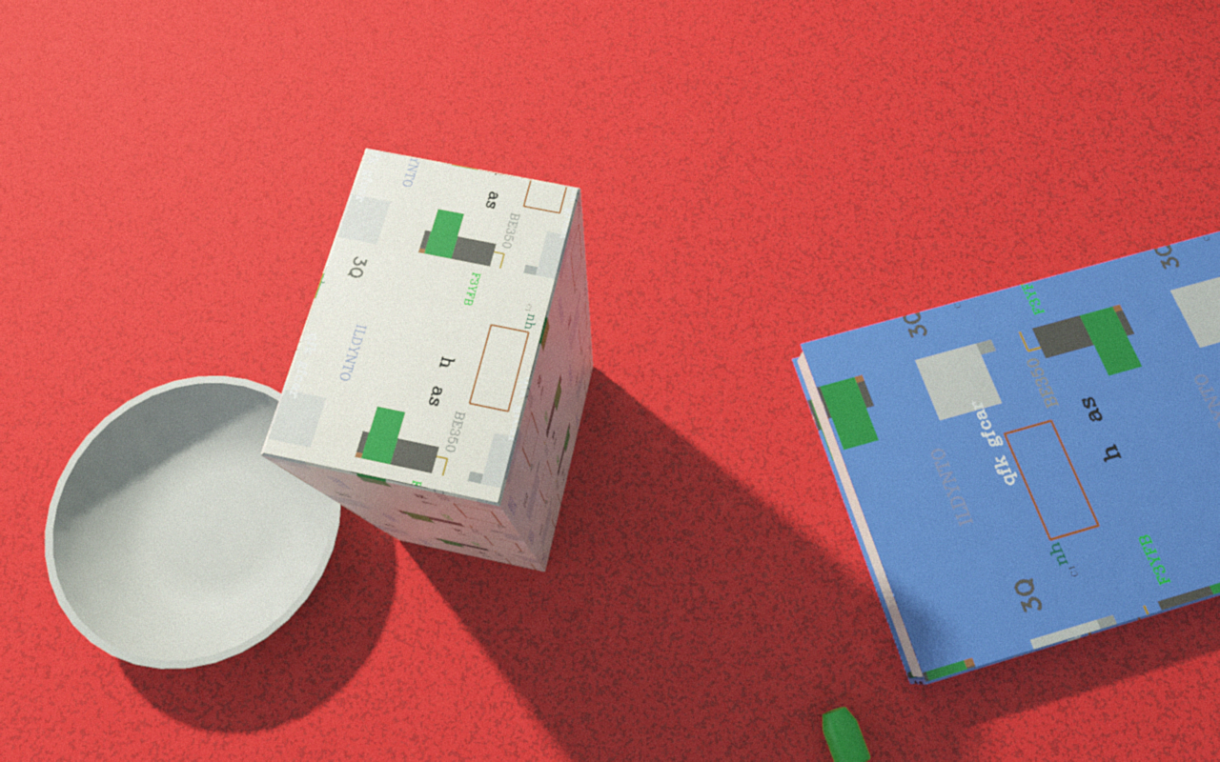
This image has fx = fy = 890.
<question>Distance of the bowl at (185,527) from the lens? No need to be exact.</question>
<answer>39 centimetres</answer>
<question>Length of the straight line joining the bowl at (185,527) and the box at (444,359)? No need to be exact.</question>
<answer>21 centimetres</answer>
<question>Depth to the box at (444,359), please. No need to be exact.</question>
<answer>25 centimetres</answer>
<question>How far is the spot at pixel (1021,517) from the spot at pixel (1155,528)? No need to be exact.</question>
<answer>6 centimetres</answer>
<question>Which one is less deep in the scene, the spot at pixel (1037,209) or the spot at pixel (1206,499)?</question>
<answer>the spot at pixel (1206,499)</answer>
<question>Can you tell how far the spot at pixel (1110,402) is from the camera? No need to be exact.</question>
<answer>39 centimetres</answer>
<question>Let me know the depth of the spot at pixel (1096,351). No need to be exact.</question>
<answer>39 centimetres</answer>
